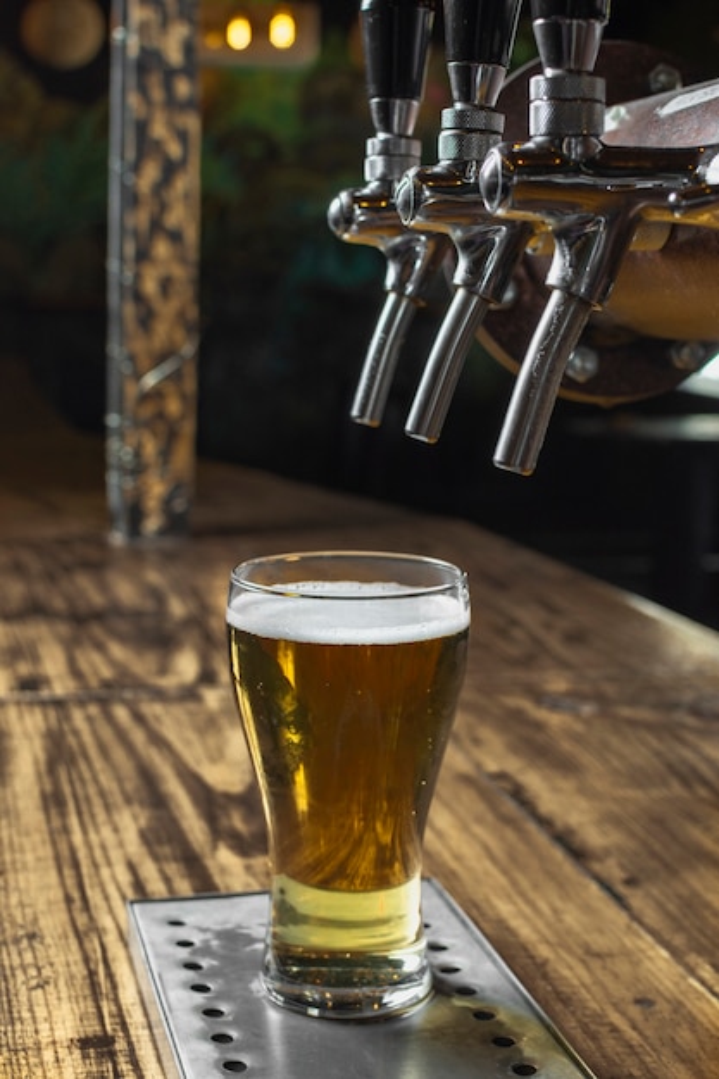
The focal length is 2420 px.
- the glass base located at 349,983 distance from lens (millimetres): 756
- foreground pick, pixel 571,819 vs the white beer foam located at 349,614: white beer foam located at 349,614
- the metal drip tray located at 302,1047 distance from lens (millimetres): 735
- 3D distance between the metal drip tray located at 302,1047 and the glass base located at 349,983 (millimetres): 30
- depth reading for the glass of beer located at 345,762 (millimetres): 744
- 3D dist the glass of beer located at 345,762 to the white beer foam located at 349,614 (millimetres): 48
